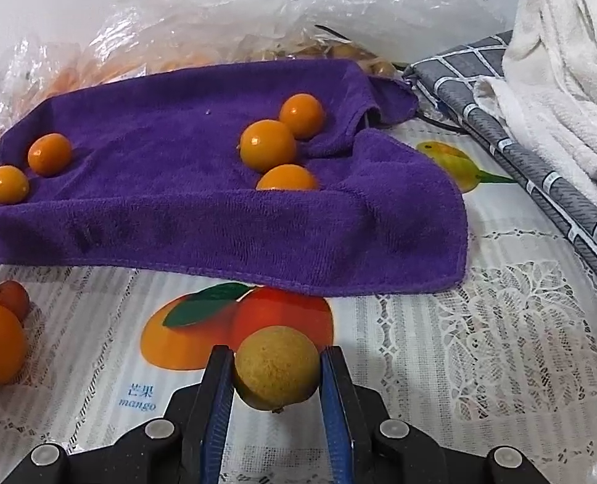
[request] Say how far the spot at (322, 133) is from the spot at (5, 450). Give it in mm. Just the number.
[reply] 260
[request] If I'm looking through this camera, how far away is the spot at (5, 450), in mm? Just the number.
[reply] 109
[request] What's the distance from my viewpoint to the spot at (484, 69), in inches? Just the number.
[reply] 10.8
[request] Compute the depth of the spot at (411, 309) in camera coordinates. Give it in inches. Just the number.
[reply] 6.2
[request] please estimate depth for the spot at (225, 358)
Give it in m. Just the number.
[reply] 0.104
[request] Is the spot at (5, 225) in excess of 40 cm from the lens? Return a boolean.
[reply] False
